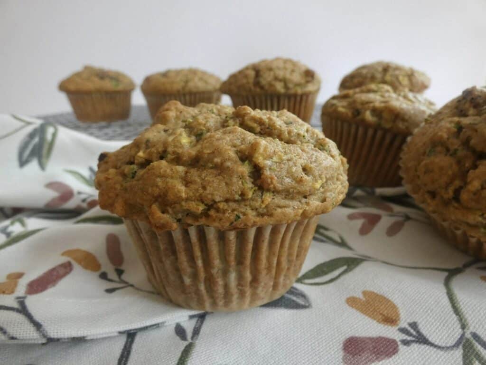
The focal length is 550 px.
object length the cracked muffin crust at <221, 170> (centimeters) ... 8.1
camera depth of the paper baking cup at <222, 263> (centimeters) ... 18.8
depth of the cracked muffin crust at <221, 170> (centimeters) ... 17.2
distance the cracked muffin crust at <221, 170> to the paper baking cup at <222, 263> (centimeters) ... 3.5
